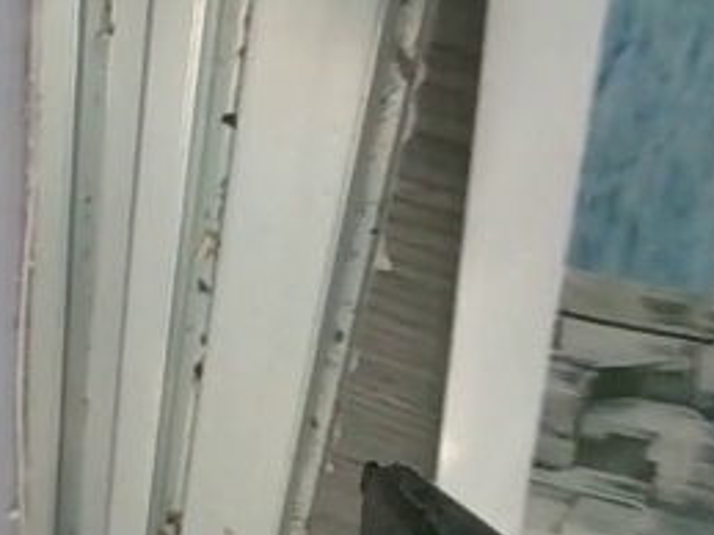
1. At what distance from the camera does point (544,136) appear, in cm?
15 centimeters
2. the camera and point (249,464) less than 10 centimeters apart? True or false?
false
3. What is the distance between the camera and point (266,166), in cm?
20 centimeters
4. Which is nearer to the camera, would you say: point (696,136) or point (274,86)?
point (696,136)
